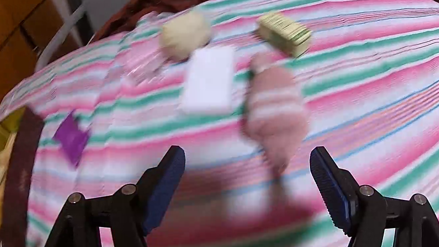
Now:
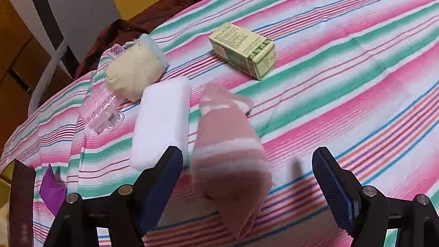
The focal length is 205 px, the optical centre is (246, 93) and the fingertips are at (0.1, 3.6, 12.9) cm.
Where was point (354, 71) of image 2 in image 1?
[366, 65]
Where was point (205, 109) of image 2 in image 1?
[259, 71]
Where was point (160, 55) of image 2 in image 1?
[209, 26]
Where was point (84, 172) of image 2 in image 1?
[117, 117]
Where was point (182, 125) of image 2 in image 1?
[231, 84]
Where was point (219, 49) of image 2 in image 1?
[263, 31]
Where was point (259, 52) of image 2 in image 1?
[299, 37]
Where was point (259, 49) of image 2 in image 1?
[299, 35]
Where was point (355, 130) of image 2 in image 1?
[365, 105]
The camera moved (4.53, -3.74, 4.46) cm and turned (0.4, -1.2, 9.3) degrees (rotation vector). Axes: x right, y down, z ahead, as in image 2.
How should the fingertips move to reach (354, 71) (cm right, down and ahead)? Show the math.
Match in image 1: (366, 65)
Lens distortion: too large to triangulate
Depth: about 18.4 cm
Right of the camera: about 10.8 cm
Down from the camera: about -2.2 cm
From the fingertips = (right, down, depth) - fingertips = (10.8, -2.2, 18.4) - (0.1, 3.6, 12.9) = (10.7, -5.8, 5.5) cm
If I closed now, would that point be between the fingertips? no
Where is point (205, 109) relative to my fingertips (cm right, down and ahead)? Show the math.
Match in image 1: (259, 71)
Lens distortion: small
Corrected for the turn = (259, 71) rotated by (-0.4, 1.2, -9.3) degrees = (260, 70)
Parallax in x = 260 - 205 = 55 px
Pixels from centre = 260 - 246 = 14 px
Depth = (focal length * move right - pixels from centre * move ahead) / parallax = (205 * 4.53 - 14 * 4.46) / 55 = (928.65 - 62.44) / 55 = 866.21 / 55 = 15.7 cm
Right of the camera = (x - centre x) * depth / focal length = (205 - 246) * 15.7 / 205 = -3.1 cm
Down from the camera = (y - centre y) * depth / focal length = (109 - 93) * 15.7 / 205 = 1.2 cm
From the fingertips = (right, down, depth) - fingertips = (-3.1, 1.2, 15.7) - (0.1, 3.6, 12.9) = (-3.2, -2.4, 2.8) cm
If I closed now, would that point be between the fingertips? no
